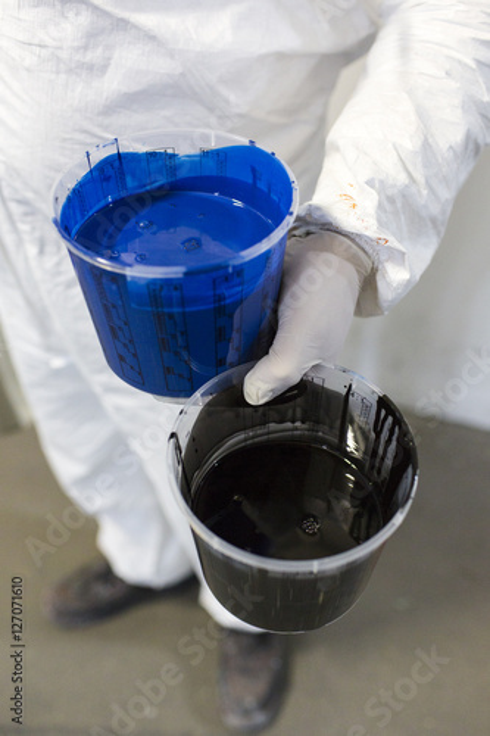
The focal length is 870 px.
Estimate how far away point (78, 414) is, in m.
1.030
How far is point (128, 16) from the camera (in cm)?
67.9
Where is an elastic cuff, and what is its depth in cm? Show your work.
Position in the image: (339, 246)
Endpoints: (293, 225), (373, 267)
Span in pixels = √((373 - 293)² + (267 - 225)²) = 90 px
Physical span ≈ 7.2 cm
Distance from the camera = focal length · physical span / span in pixels = 870 · 7.2 / 90 = 69.6 cm
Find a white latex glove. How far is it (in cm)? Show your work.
Position in the image: (309, 311)
Endpoints: (264, 402), (345, 237)
Span in pixels = √((345 - 264)² + (402 - 237)²) = 184 px
Physical span ≈ 14.4 cm
Distance from the camera = focal length · physical span / span in pixels = 870 · 14.4 / 184 = 68.1 cm
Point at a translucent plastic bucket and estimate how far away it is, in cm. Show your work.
Position in the image: (289, 515)
Endpoints: (262, 627), (333, 368)
Span in pixels = √((333 - 262)² + (627 - 368)²) = 269 px
Physical span ≈ 20.6 cm
Distance from the camera = focal length · physical span / span in pixels = 870 · 20.6 / 269 = 66.6 cm
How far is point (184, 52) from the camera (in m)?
0.702
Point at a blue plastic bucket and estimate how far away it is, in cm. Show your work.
Position in the image: (177, 252)
Endpoints: (174, 131), (183, 396)
Span in pixels = √((183 - 174)² + (396 - 131)²) = 265 px
Physical span ≈ 19.4 cm
Distance from the camera = focal length · physical span / span in pixels = 870 · 19.4 / 265 = 63.7 cm
